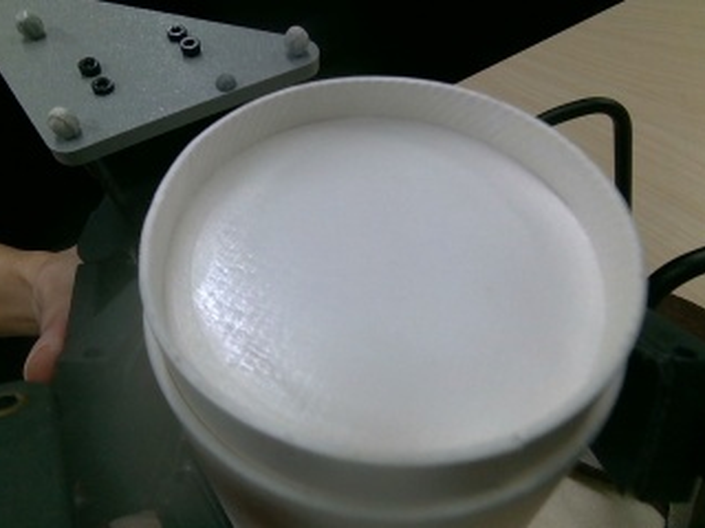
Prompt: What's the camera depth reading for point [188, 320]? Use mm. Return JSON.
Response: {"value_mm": 63}

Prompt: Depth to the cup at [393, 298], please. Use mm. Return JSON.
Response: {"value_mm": 67}

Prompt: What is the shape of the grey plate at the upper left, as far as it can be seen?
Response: The visible part of the plate is roughly triangular, with rounded corners.

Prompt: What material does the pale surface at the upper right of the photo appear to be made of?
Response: Light-coloured wood or wood laminate

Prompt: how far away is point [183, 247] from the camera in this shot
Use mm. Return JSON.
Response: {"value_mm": 70}

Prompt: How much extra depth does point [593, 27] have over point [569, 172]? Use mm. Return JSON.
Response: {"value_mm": 429}

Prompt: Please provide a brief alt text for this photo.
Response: Close view of a round white object, with a hand at left

